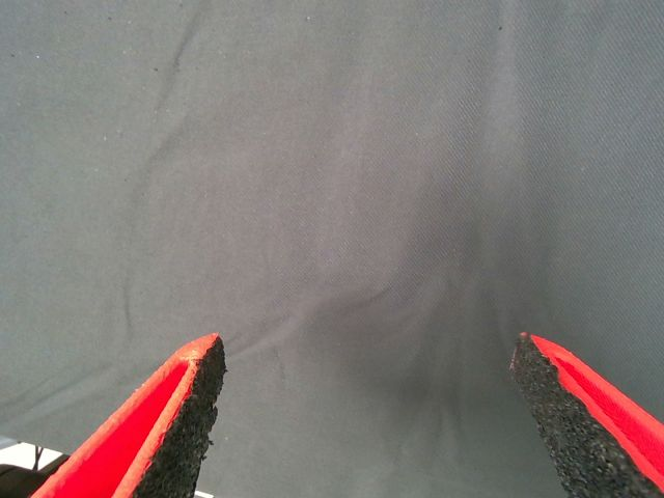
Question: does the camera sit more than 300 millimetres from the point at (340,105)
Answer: No

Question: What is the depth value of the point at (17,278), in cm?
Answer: It's about 18.7 centimetres away.

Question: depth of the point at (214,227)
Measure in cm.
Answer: That's 17.3 centimetres.

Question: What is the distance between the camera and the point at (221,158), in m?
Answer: Somewhere near 0.166 metres.

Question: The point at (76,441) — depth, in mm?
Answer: Close to 203 millimetres.

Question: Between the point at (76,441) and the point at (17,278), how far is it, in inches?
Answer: Around 3.5 inches, point to point.

